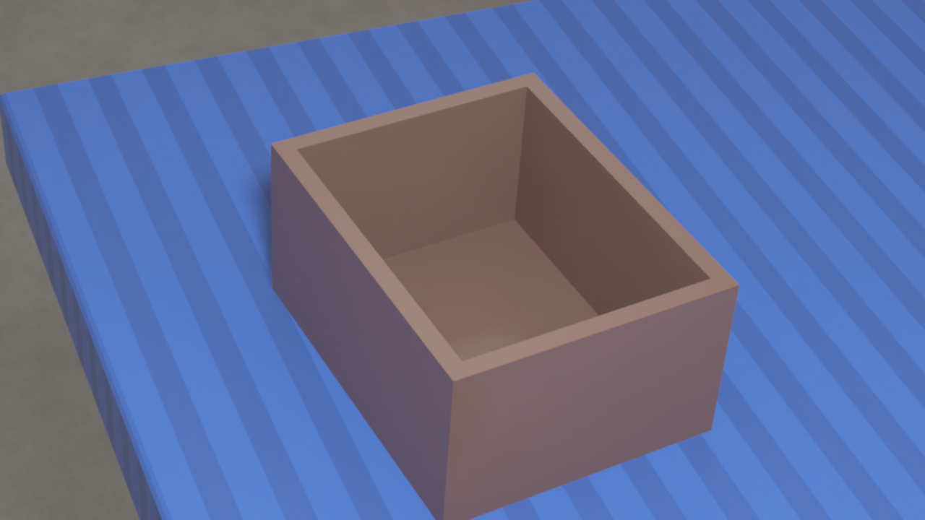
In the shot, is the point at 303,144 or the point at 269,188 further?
the point at 269,188

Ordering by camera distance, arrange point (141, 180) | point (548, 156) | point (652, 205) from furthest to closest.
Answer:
point (141, 180)
point (548, 156)
point (652, 205)

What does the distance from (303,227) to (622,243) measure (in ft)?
0.27

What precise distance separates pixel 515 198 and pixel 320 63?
100 millimetres

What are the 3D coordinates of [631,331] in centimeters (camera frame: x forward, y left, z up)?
(46.9, -4.0, -1.7)

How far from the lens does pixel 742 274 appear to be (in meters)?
0.56

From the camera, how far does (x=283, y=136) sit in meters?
0.60

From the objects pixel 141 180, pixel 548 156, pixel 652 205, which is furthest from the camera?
pixel 141 180

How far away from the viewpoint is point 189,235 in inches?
22.05

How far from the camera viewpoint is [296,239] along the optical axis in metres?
0.52

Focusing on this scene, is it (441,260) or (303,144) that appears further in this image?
(441,260)

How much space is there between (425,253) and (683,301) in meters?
0.10

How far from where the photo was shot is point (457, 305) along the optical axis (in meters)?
0.54

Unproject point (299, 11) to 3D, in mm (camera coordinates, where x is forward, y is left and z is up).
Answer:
(2146, 177, 270)

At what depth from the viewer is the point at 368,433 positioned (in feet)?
1.65

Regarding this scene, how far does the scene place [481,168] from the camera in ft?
1.80

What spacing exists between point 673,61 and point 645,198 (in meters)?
0.15

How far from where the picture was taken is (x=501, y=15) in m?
0.66

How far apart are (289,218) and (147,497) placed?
8.1 cm

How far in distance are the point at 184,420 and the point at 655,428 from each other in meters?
0.12

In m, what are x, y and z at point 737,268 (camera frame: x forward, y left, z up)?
(0.562, -0.078, -0.002)

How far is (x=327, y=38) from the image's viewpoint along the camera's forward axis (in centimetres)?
64.0
